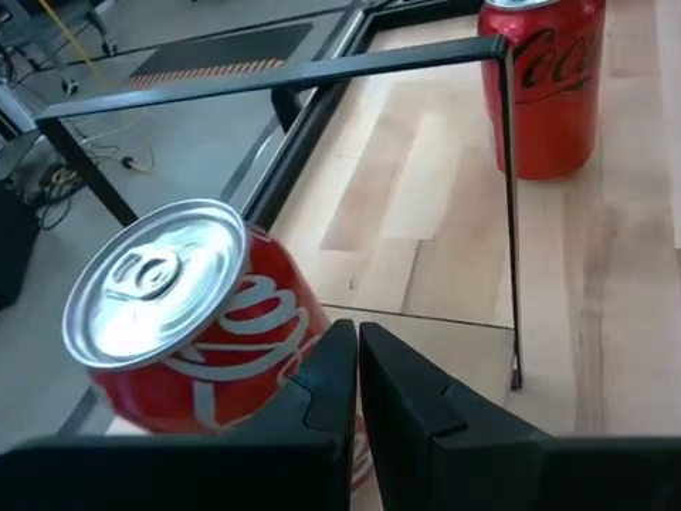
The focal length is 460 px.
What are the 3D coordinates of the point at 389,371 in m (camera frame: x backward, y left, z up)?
(-0.078, -0.008, -0.019)

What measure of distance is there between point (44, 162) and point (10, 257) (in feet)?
2.932

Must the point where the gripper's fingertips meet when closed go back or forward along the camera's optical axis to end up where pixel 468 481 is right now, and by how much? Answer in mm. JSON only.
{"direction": "back", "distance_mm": 61}

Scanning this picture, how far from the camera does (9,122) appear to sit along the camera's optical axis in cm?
266.2

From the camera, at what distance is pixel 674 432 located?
0.675ft

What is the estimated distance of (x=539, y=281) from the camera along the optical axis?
0.894 feet

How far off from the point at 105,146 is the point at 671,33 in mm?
2752

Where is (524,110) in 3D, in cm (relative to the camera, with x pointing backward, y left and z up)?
(-27.9, -10.9, 8.6)

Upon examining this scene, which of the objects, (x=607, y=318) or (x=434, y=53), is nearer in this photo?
(x=434, y=53)

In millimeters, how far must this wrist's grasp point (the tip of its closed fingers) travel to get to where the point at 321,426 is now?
51

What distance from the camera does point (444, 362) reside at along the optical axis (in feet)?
0.688

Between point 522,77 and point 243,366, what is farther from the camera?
point 522,77

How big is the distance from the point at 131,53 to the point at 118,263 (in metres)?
4.061

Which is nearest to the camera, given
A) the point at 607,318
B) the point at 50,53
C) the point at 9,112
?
the point at 607,318

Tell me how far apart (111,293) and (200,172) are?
2.076 meters

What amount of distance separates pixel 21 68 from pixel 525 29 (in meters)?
4.329

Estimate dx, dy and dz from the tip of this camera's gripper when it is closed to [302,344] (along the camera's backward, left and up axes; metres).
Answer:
(-0.013, 0.014, -0.004)

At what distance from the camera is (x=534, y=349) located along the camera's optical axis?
0.814 feet

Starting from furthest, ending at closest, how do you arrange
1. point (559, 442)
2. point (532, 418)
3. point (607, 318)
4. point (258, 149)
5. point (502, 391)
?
point (258, 149), point (607, 318), point (532, 418), point (502, 391), point (559, 442)

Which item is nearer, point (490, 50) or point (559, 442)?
point (559, 442)

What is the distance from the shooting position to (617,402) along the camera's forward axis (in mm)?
220

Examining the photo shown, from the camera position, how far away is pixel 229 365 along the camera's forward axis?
10.8 centimetres

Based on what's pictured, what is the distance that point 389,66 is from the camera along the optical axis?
127 mm

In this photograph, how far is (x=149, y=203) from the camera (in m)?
2.035

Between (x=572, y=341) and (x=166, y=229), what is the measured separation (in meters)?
0.213

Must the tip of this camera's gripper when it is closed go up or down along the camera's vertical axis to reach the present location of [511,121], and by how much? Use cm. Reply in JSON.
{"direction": "up", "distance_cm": 5.7}

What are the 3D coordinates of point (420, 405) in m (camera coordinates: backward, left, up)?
(-0.066, -0.011, -0.021)
